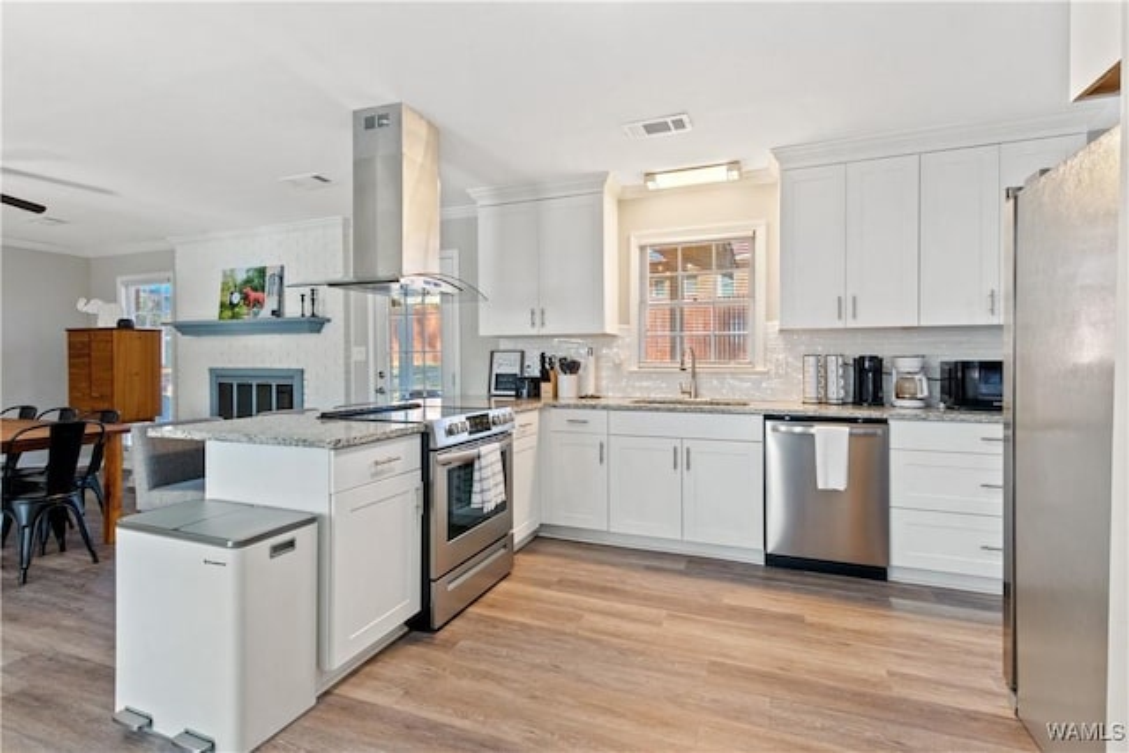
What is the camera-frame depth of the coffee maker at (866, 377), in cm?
342.6
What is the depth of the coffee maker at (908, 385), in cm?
329.1
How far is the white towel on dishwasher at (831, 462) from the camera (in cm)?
304.7
